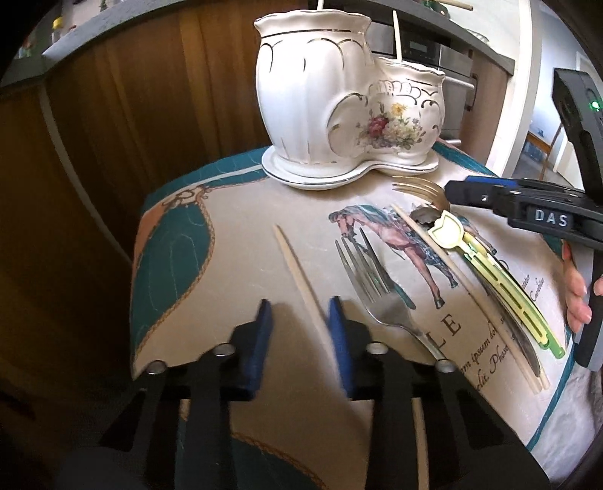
point (x=369, y=283) z-depth (cm) = 13.9
point (x=237, y=436)-point (x=160, y=319) closer to camera = point (x=237, y=436)
point (x=417, y=251) observed depth (cm) = 15.3
viewer distance to point (x=449, y=124) (cm) = 56.8
